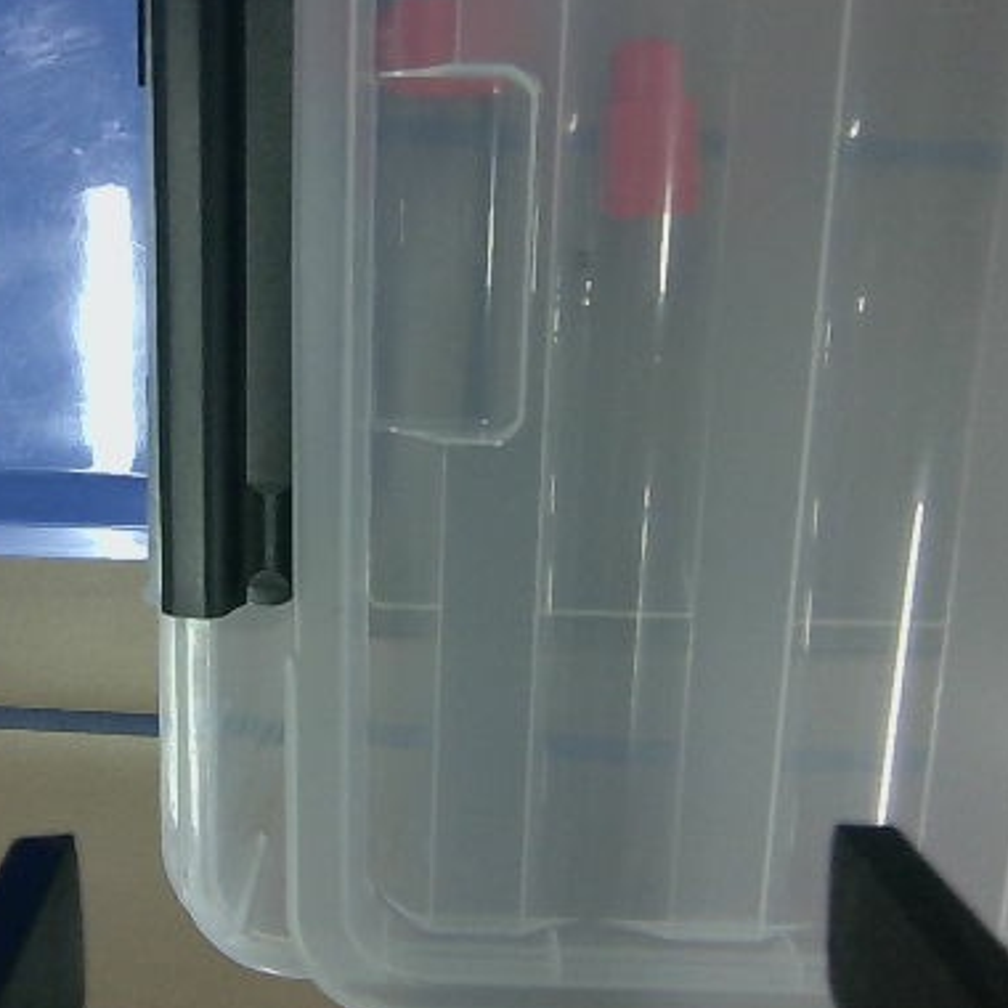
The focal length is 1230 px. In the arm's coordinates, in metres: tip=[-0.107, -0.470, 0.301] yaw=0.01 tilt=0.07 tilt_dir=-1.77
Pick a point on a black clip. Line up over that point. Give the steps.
Black clip: at (208, 226)
Going straight down, the gripper lands at: (402, 422)
Offset right in the picture ~ -0.045 m
Offset up in the picture ~ 0.078 m
Picture right, in the arm's axes = (cos(yaw), sin(yaw)) = (cos(0.01), sin(0.01)) = (1.000, 0.010)
Picture up, in the arm's axes = (-sin(yaw), cos(yaw)) = (-0.010, 1.000)
Move = offset right * picture right + offset up * picture up = -0.045 * (1.000, 0.010) + 0.078 * (-0.010, 1.000) = (-0.046, 0.078) m
Goal = tip + move = (-0.107, -0.470) + (-0.046, 0.078) = (-0.153, -0.392) m
Distance to move = sqrt((-0.046)**2 + 0.078**2) = 0.091 m
Lined up before the move (within 0.02 m)? 0.091 >= 0.02, so no
